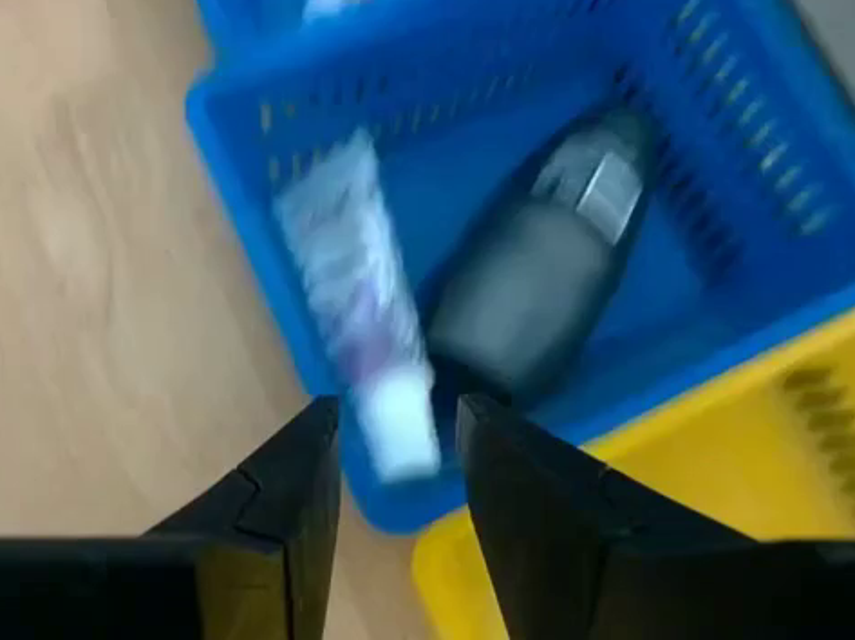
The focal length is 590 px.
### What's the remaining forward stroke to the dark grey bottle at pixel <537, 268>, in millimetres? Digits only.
51

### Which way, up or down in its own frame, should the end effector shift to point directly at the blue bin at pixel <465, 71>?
up

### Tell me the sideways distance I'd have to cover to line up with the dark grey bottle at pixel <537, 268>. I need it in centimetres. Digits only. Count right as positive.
4.0

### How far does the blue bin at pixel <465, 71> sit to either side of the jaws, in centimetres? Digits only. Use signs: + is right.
2.6

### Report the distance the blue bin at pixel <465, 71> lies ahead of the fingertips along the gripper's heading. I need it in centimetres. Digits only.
9.4

